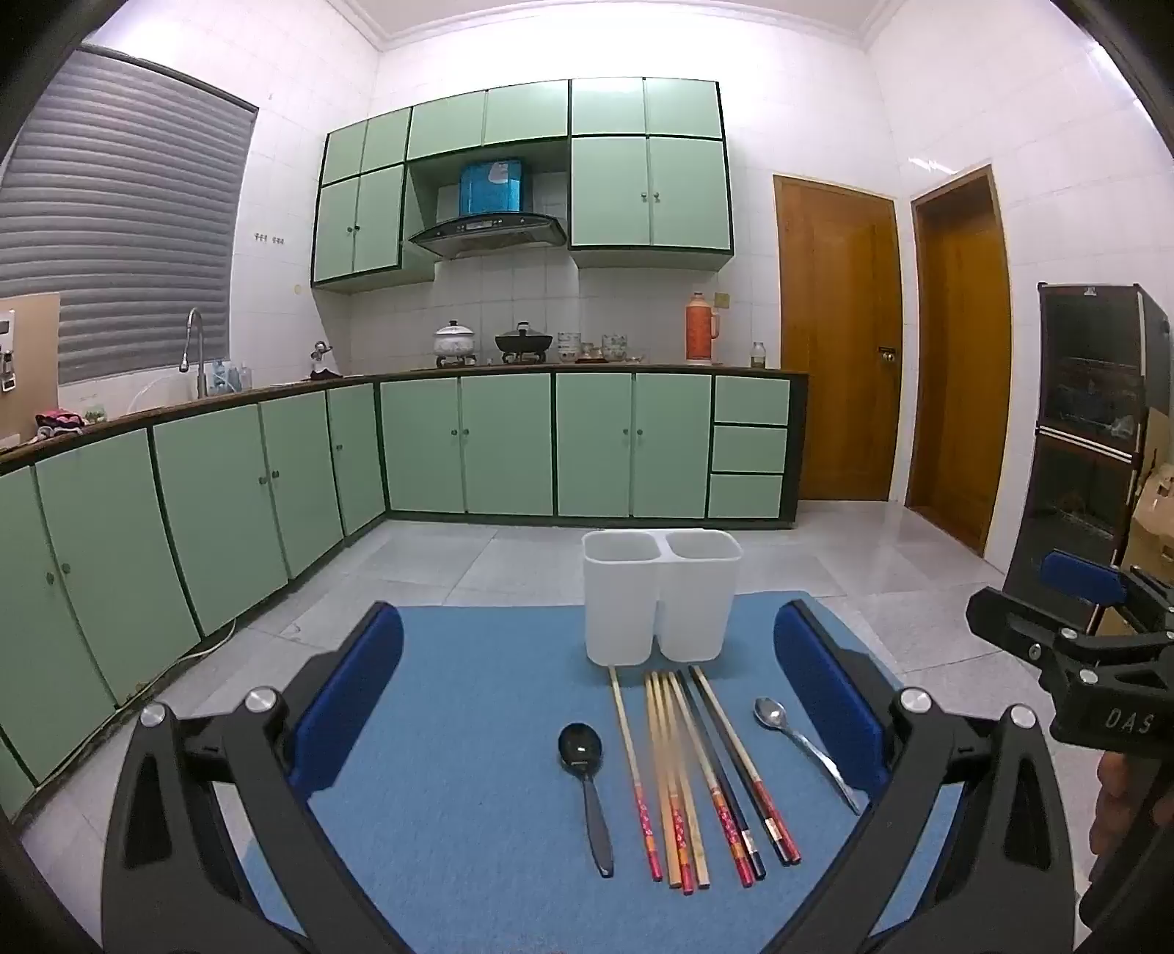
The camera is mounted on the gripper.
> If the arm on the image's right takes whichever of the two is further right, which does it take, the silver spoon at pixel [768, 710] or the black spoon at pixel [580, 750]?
The silver spoon.
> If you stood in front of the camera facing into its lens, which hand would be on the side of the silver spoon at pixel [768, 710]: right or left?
Left.
